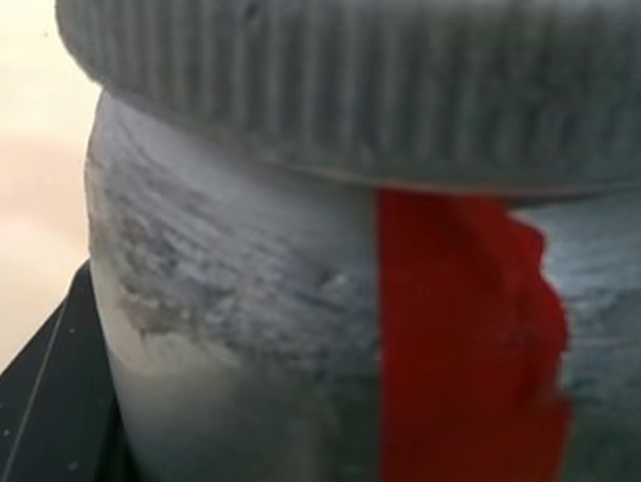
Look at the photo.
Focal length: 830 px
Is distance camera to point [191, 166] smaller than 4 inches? yes
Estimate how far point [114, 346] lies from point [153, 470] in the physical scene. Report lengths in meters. Approximately 0.010 meters.
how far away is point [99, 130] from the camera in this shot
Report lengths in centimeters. About 6.1 centimeters from the camera.
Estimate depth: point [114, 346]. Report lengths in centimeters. That's 6.1 centimeters.
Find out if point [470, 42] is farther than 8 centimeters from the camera no
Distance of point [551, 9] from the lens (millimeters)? I'd estimate 48 millimeters.
